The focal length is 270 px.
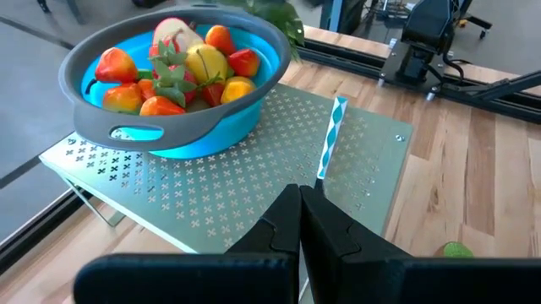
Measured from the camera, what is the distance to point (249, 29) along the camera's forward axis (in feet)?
0.996

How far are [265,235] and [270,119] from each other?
0.810 feet

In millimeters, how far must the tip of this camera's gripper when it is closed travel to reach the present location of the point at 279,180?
138

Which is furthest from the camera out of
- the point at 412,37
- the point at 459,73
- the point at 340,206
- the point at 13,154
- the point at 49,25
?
the point at 49,25

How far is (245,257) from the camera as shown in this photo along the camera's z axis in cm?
3.6

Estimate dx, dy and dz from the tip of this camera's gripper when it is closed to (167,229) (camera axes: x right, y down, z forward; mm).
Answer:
(-93, 40, 106)

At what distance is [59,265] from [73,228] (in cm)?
5.2

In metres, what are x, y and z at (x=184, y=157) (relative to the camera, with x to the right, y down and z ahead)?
(-0.080, 0.003, 0.251)

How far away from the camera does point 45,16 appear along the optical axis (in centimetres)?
297.4

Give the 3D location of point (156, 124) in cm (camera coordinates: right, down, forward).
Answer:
(-7.5, -1.9, 17.8)

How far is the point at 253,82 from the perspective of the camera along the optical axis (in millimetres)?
295

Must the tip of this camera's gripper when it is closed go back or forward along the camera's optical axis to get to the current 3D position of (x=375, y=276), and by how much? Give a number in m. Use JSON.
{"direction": "back", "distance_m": 0.066}

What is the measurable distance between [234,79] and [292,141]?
84 millimetres

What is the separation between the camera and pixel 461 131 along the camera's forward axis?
0.513m

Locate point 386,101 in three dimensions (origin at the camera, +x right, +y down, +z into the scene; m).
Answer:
(0.241, -0.111, 0.574)

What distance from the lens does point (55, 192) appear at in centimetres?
143.0

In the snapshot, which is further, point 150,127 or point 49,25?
point 49,25

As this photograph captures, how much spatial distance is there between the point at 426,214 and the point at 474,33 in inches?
120.97

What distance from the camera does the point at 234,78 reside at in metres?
0.271

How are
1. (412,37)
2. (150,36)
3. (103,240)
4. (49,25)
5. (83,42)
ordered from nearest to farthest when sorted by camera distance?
(83,42)
(150,36)
(103,240)
(412,37)
(49,25)

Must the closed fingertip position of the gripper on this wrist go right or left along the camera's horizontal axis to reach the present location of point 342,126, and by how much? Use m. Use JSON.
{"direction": "right", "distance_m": 0.066}

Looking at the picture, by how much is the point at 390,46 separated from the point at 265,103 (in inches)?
22.07

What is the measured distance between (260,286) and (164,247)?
14.66 inches

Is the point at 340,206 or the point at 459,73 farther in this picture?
the point at 459,73

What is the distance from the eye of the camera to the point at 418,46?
55.0 cm

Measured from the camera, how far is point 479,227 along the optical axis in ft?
1.245

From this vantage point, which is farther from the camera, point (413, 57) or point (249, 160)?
point (413, 57)
